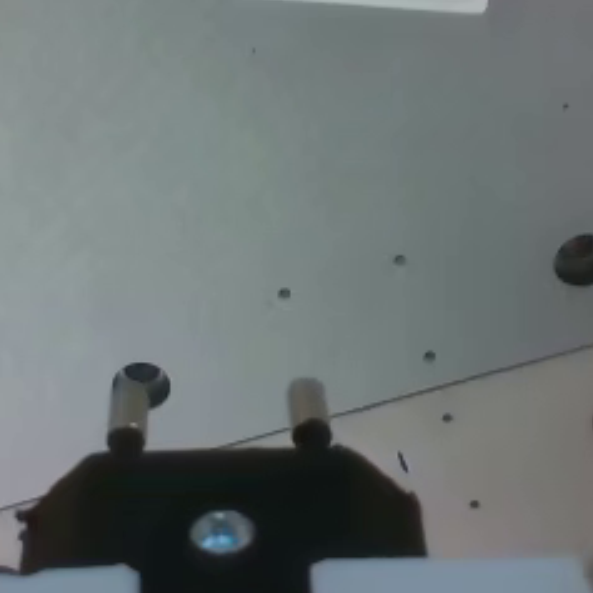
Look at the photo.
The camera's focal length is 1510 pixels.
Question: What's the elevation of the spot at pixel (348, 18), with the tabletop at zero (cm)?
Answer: 0.0 cm.

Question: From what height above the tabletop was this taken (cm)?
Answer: 39.0 cm.

